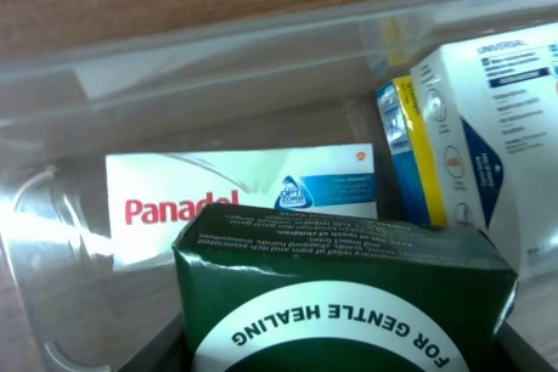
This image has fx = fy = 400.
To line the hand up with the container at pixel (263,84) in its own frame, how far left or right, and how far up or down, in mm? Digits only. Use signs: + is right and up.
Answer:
[-40, 27]
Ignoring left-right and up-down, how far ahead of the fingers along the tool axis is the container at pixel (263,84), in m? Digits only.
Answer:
0.142
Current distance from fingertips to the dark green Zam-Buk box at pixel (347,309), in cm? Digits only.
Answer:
3.0
